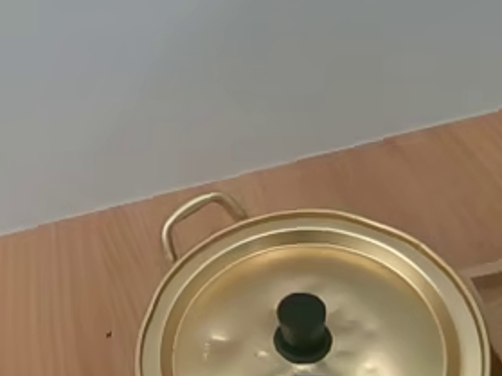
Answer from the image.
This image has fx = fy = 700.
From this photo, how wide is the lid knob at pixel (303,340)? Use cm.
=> 2.2 cm
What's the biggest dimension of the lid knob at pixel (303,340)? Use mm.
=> 33 mm
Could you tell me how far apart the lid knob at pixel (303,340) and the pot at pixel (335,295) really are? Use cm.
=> 4.3 cm
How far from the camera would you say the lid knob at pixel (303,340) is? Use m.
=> 0.324 m
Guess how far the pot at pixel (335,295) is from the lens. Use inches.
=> 14.0 in
